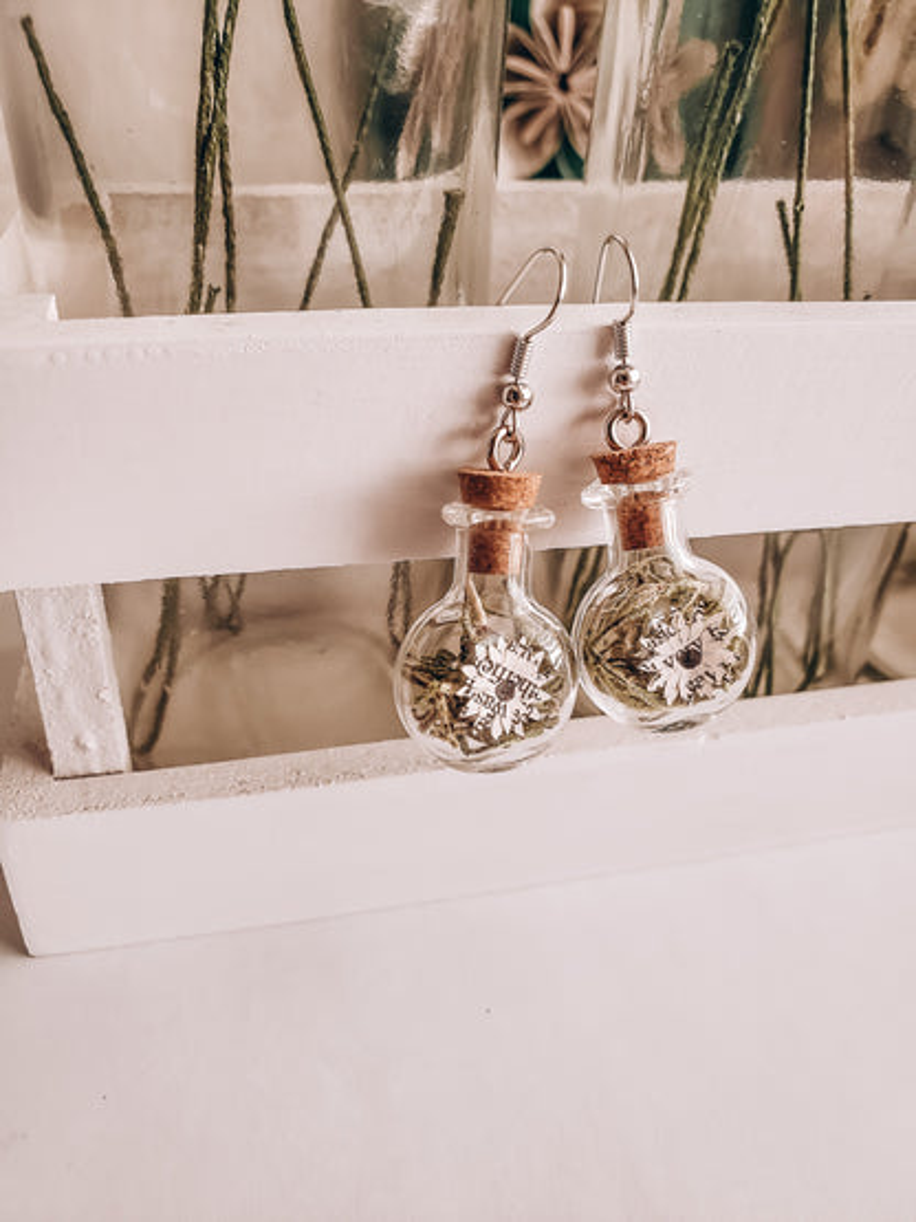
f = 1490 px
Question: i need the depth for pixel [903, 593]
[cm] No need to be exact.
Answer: 21 cm

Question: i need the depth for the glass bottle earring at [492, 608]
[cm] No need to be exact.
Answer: 15 cm

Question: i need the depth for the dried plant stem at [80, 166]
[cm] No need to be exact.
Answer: 15 cm

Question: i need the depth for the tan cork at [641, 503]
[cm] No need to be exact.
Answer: 15 cm

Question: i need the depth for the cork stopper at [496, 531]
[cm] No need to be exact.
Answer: 15 cm

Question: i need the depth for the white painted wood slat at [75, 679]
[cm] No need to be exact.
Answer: 16 cm

